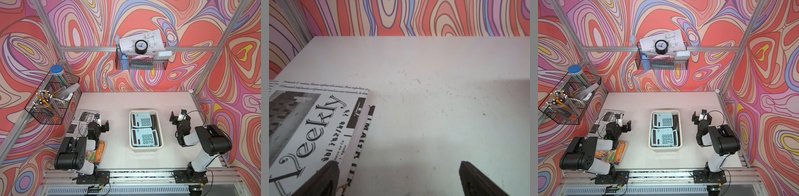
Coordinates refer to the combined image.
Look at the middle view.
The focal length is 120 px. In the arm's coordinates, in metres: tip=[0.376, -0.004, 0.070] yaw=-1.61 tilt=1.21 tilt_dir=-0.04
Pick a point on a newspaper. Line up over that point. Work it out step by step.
Newspaper: pixel (297, 130)
Spot straight below the gripper: (404, 183)
Error right in the image ≈ -0.121 m
Error up in the image ≈ 0.039 m
Image right, in the arm's axes = (cos(yaw), sin(yaw)) = (cos(-1.61), sin(-1.61)) = (-0.039, -0.999)
Image up, in the arm's axes = (-sin(yaw), cos(yaw)) = (0.999, -0.039)
Move = error right * image right + error up * image up = -0.121 * (-0.039, -0.999) + 0.039 * (0.999, -0.039) = (0.044, 0.119) m
Target = tip + move = (0.376, -0.004) + (0.044, 0.119) = (0.420, 0.115) m
Distance to move = sqrt(0.044^2 + 0.119^2) = 0.127 m
Lined up before moving (within 0.02 m)? 0.127 >= 0.02, so no
